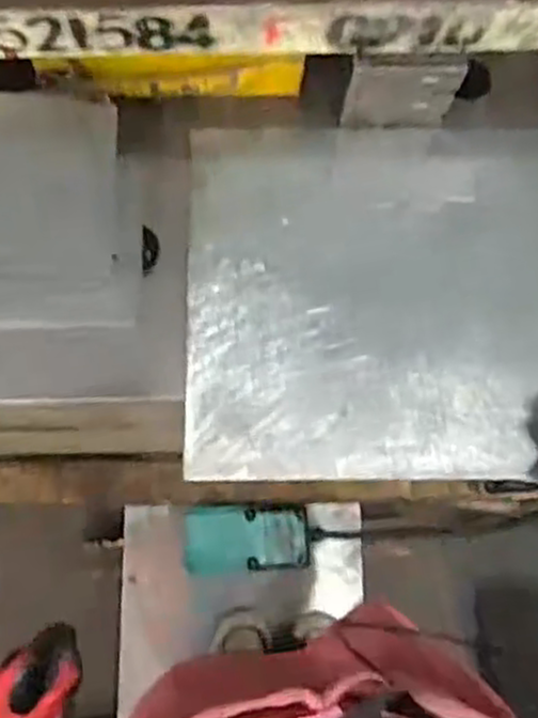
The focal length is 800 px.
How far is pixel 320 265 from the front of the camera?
590mm

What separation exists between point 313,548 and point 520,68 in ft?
3.00

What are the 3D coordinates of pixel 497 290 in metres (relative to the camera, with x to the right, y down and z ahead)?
(0.169, -0.051, 0.601)

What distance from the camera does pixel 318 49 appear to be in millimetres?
522

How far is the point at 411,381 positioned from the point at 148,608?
0.93 m

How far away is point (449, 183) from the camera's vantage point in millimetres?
610

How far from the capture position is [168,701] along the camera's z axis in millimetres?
660

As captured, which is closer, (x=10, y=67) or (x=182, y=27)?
(x=182, y=27)

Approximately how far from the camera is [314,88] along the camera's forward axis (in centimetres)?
60.6

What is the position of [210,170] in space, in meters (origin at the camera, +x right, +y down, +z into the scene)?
(-0.044, -0.140, 0.593)

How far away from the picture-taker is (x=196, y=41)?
19.82 inches

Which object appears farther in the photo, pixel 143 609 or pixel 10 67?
pixel 143 609

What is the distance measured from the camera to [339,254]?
59.2 cm

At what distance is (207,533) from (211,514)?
3.0 centimetres

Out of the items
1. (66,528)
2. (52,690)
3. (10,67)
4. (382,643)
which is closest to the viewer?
(52,690)

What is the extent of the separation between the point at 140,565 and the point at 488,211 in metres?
0.96

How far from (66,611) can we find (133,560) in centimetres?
14.3

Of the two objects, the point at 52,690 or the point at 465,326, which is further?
the point at 465,326

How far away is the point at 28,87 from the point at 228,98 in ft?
0.47

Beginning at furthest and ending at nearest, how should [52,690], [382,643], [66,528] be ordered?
[66,528], [382,643], [52,690]

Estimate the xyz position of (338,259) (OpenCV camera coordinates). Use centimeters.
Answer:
(5.1, -7.3, 59.0)

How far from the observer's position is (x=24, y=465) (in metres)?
1.30

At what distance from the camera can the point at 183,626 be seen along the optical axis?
136.2 centimetres
